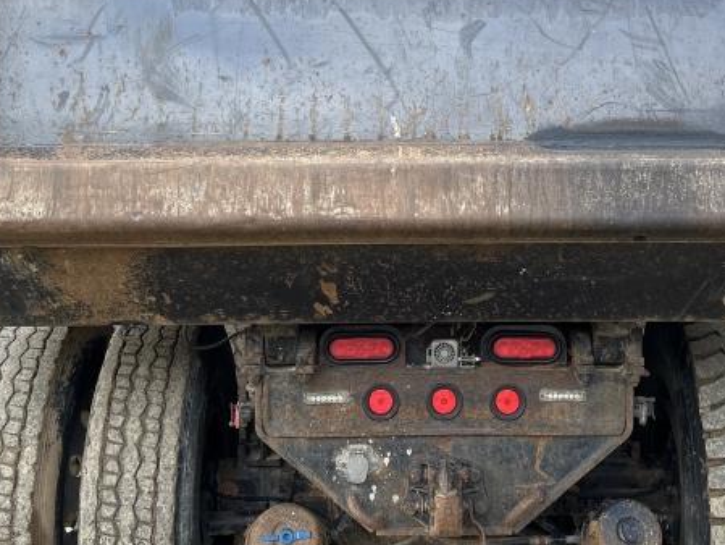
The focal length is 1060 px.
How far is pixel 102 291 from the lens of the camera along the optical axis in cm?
243

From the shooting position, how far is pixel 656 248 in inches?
88.6

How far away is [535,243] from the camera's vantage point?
7.35 feet

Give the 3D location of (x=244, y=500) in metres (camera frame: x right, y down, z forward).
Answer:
(-0.33, 0.64, 3.17)

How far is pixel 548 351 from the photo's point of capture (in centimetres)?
268

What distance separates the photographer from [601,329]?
104 inches

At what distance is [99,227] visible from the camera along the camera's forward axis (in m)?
2.22

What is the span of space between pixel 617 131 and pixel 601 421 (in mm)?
781

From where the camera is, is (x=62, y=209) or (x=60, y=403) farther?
(x=60, y=403)

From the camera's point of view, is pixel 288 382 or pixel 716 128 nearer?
pixel 716 128

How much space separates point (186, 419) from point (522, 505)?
915mm

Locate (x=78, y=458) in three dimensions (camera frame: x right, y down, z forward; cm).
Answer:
(-77, 50, 307)

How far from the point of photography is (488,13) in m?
2.31

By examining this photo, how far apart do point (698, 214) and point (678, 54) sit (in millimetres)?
390

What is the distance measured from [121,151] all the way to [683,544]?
6.06 ft

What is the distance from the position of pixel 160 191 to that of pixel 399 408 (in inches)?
33.6

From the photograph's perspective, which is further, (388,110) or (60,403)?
(60,403)

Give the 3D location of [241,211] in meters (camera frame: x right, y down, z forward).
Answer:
(-0.25, -0.13, 2.21)

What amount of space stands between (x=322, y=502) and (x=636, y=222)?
1316 millimetres

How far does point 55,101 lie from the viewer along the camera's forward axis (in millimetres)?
2373

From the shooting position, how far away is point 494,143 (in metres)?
2.31
